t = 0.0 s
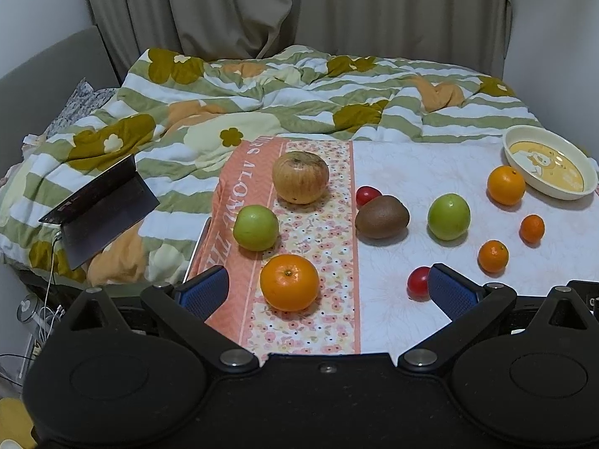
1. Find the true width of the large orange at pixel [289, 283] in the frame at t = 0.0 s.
0.057 m
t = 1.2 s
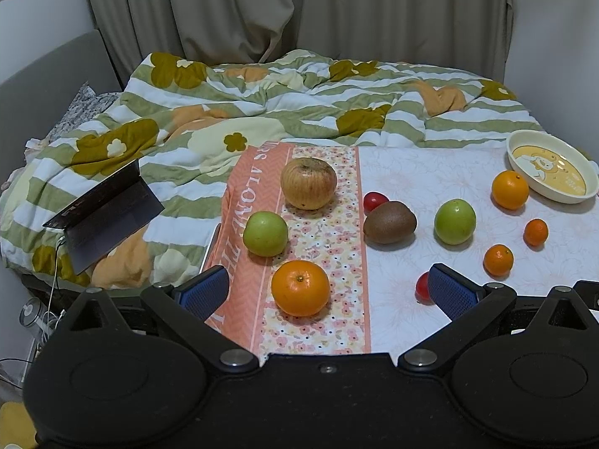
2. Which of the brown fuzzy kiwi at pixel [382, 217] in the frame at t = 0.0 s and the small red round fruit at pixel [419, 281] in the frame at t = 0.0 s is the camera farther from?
the brown fuzzy kiwi
